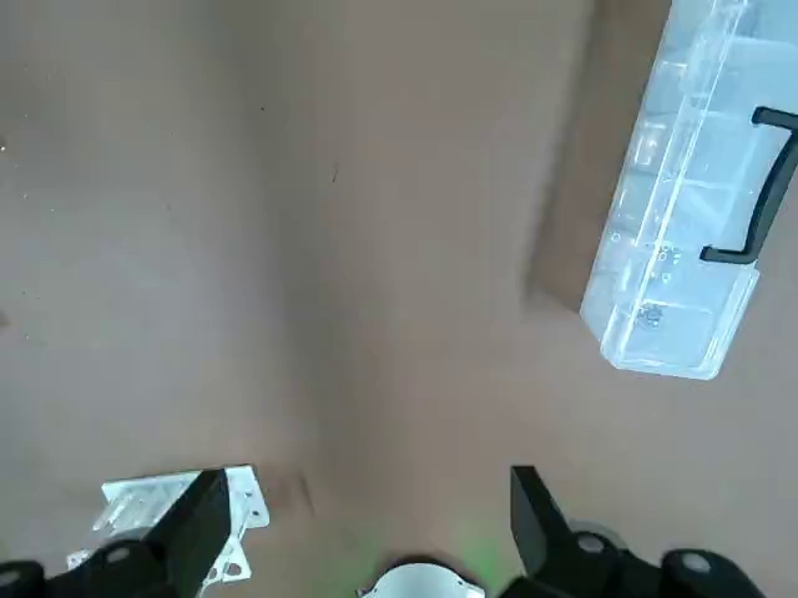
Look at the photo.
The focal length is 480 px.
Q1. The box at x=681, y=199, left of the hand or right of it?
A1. right

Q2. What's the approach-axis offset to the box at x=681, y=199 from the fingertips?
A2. 29.2 cm

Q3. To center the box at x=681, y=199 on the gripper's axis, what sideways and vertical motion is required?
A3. right: 26.0 cm, up: 11.3 cm

